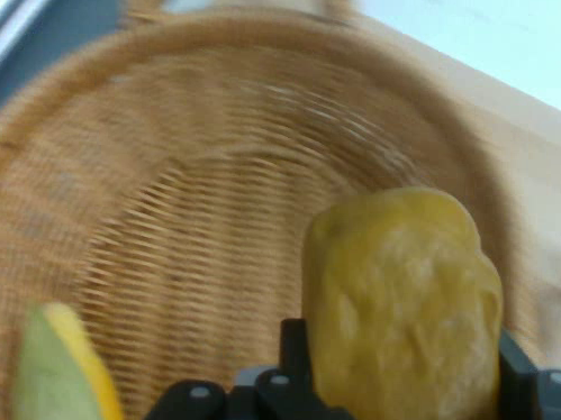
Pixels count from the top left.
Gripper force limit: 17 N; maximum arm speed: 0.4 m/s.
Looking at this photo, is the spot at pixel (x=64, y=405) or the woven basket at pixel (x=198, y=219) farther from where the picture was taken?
the woven basket

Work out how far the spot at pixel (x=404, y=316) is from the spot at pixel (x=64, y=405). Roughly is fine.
21 cm

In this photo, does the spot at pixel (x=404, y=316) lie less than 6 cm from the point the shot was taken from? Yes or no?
no

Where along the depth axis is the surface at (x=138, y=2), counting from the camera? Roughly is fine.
33 cm

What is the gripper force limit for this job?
17 N

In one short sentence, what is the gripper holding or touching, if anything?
It is holding a lumpy, yellowish-brown object.

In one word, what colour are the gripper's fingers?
Black

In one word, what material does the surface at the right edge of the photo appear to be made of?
Wood

